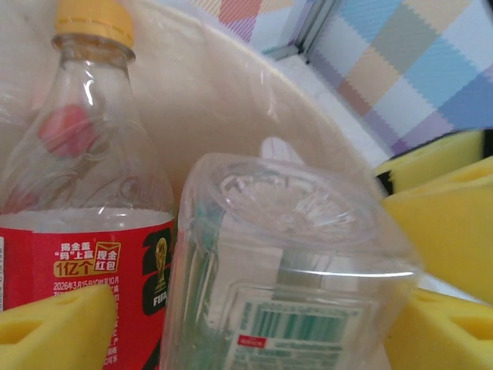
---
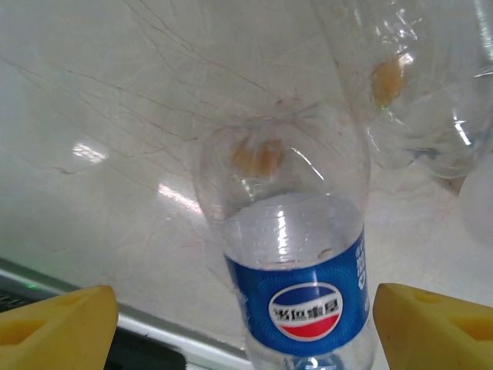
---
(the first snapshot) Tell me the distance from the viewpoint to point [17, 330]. 7.0 cm
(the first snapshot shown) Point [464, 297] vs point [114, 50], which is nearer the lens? point [464, 297]
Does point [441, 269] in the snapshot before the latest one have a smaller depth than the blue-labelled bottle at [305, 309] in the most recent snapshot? yes
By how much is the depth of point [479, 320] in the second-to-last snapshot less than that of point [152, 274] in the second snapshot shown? 8.9 cm
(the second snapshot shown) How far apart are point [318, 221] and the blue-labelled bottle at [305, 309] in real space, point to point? 3.1 cm
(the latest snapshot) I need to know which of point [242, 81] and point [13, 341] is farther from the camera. point [242, 81]
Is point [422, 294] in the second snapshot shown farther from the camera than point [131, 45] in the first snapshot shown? no
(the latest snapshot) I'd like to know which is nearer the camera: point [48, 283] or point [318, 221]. point [318, 221]
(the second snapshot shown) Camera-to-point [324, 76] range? 13.3 cm
